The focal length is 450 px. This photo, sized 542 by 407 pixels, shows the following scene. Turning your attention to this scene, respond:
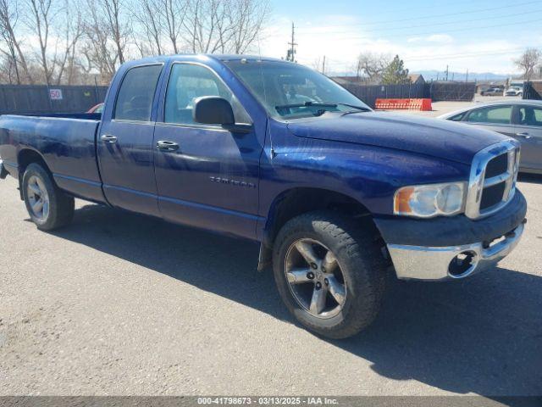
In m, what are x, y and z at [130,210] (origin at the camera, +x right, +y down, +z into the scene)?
(-1.41, 0.07, 4.52)

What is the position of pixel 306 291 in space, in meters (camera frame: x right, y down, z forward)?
(0.26, 0.66, 3.36)

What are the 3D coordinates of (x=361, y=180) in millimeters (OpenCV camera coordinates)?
(556, -143, 2758)

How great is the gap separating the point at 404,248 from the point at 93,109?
9.16 metres

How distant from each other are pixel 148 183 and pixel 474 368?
3.00 meters

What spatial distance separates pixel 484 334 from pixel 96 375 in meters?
2.65

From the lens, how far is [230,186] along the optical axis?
3.48 metres

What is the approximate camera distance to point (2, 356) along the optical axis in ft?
9.93

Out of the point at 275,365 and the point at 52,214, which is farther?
the point at 52,214

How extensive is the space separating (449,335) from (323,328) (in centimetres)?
91

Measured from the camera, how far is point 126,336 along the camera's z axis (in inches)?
127

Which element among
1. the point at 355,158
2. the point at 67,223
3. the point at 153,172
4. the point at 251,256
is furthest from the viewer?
the point at 67,223

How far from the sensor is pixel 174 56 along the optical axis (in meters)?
4.12

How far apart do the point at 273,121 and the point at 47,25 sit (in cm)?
4164

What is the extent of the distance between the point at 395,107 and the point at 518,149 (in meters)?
34.5

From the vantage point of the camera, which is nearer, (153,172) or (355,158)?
(355,158)

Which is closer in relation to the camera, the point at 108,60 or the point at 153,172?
the point at 153,172

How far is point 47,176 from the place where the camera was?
5.36 meters

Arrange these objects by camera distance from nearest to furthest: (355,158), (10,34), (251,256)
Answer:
(355,158) < (251,256) < (10,34)

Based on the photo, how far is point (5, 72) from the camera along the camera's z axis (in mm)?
38125

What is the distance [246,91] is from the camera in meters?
3.48

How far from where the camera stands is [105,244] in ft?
17.0

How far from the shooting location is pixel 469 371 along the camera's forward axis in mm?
2777
